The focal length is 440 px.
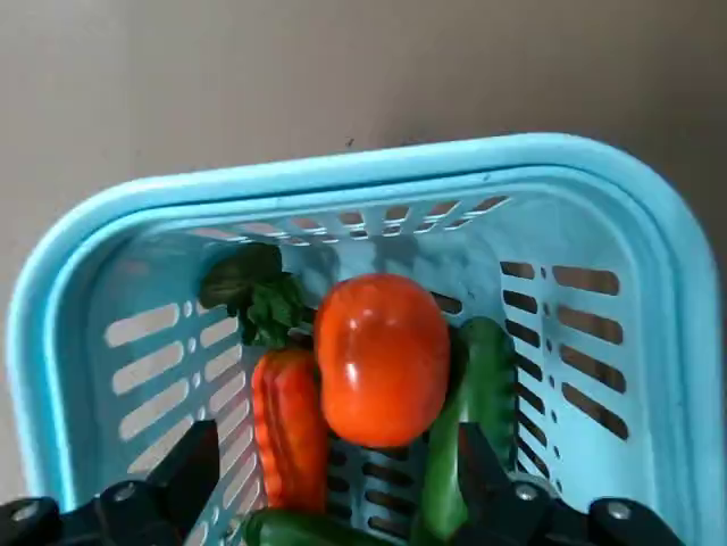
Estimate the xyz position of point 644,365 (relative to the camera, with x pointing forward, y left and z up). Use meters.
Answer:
(0.135, -0.087, -0.028)

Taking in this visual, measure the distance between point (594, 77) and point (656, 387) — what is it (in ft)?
0.659

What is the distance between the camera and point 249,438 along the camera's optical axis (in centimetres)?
25.1

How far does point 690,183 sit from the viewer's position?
0.857 ft

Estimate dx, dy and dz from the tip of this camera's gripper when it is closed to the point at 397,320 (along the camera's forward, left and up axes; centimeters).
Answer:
(4.5, -2.3, 3.4)

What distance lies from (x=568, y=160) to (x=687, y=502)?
0.106 meters

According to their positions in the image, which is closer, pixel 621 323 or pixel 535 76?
pixel 621 323

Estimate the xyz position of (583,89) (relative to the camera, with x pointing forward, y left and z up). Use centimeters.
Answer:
(25.8, -12.9, 11.0)

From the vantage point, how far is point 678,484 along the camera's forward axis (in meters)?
0.130

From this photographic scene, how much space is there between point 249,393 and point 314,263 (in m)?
0.086

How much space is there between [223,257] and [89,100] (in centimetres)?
15.1

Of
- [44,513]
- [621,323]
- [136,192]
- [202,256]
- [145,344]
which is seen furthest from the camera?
[202,256]

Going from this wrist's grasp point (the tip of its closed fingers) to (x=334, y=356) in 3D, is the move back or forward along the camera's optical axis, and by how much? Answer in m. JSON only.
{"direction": "forward", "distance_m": 0.046}

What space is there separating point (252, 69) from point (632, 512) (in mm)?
271

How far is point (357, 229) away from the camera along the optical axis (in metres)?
0.199

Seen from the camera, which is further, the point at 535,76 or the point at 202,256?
the point at 535,76

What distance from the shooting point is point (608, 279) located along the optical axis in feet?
0.486

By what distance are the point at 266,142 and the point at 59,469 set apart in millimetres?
196

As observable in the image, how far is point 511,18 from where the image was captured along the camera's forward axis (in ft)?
0.838

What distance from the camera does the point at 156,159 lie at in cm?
26.7

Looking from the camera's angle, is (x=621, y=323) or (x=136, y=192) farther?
(x=621, y=323)

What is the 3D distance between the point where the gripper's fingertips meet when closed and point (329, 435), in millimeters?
126

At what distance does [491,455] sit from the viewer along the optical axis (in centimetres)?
11.7

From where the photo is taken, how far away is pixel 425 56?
0.847 ft

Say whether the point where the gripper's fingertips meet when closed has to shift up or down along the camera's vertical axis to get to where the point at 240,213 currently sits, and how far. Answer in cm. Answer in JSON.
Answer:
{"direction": "up", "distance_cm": 7.2}

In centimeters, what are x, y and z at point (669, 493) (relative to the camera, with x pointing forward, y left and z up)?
(13.3, -9.3, -6.7)

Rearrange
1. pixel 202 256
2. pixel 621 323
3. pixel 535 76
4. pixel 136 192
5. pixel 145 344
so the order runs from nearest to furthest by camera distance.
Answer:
1. pixel 136 192
2. pixel 621 323
3. pixel 145 344
4. pixel 202 256
5. pixel 535 76
